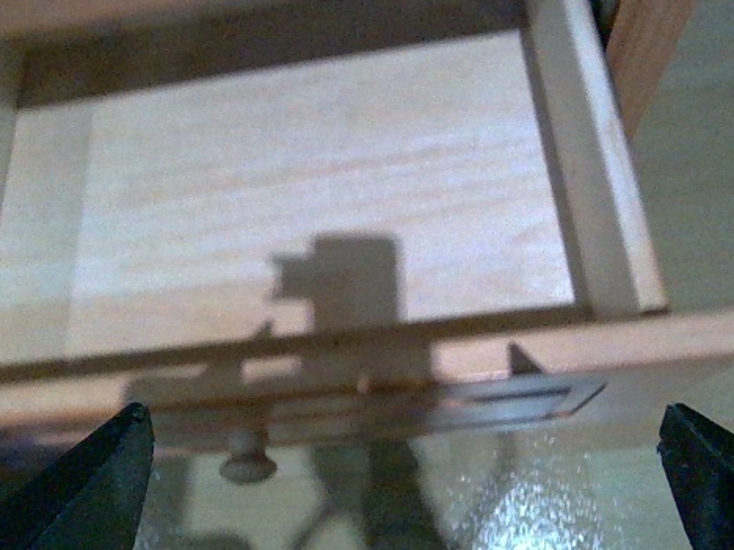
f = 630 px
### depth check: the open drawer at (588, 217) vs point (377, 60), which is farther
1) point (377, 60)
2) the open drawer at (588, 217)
1) point (377, 60)

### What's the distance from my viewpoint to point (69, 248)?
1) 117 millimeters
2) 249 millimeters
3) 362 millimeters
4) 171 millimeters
3) 362 millimeters

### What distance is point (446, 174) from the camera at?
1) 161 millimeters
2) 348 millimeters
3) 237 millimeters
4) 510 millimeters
2) 348 millimeters

